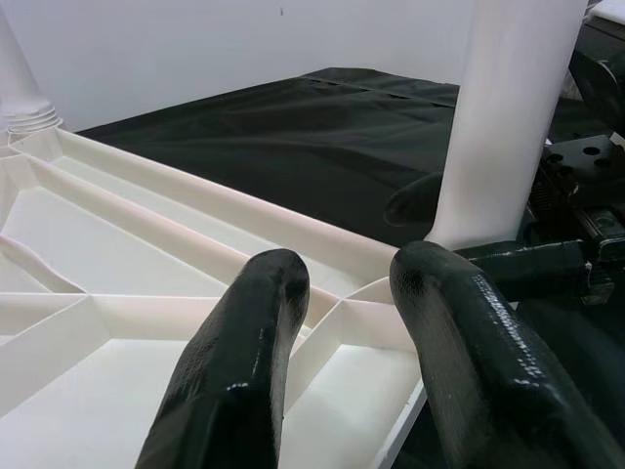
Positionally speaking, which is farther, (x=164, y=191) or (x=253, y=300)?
(x=164, y=191)

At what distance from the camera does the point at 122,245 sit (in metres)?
0.260

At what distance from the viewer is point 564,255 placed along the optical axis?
0.143m

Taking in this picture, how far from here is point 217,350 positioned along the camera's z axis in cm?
6.0

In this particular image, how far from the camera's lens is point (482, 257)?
0.470 feet

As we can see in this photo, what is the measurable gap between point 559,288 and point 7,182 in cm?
41.1

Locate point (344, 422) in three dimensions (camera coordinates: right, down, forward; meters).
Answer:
(0.011, 0.070, 0.146)

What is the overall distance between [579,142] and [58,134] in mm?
445

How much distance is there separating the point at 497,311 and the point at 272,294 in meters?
0.038

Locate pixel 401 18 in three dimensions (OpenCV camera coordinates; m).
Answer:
(0.182, -0.455, 0.829)

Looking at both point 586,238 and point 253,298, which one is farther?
point 586,238

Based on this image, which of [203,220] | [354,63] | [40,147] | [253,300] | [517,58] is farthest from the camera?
[354,63]

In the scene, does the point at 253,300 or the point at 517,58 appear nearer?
the point at 253,300

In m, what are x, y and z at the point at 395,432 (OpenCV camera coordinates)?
(0.026, 0.065, 0.128)

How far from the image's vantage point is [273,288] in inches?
2.89

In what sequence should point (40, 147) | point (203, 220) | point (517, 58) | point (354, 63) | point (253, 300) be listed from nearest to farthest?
point (253, 300)
point (517, 58)
point (203, 220)
point (40, 147)
point (354, 63)

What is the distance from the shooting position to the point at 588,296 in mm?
149

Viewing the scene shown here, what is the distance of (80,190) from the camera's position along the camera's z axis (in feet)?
0.996

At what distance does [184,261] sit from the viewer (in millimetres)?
246

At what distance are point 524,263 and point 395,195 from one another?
0.071 m

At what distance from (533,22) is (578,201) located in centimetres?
7.0

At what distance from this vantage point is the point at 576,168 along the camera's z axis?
0.155 m
